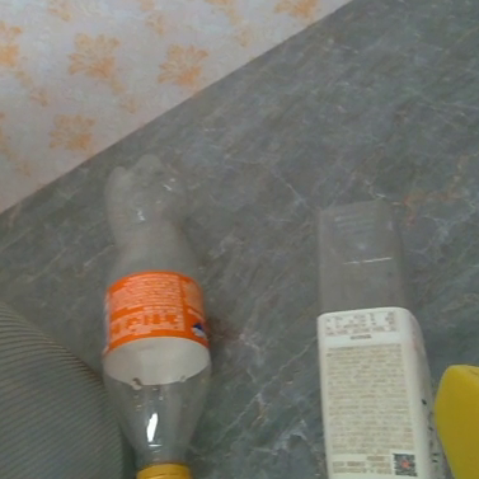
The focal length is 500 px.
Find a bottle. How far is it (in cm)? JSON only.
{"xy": [155, 351], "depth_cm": 30.2}
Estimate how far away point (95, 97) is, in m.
0.533
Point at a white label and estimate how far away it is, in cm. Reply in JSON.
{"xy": [381, 441], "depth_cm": 21.1}
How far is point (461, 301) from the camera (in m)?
0.298
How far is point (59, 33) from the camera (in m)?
0.481
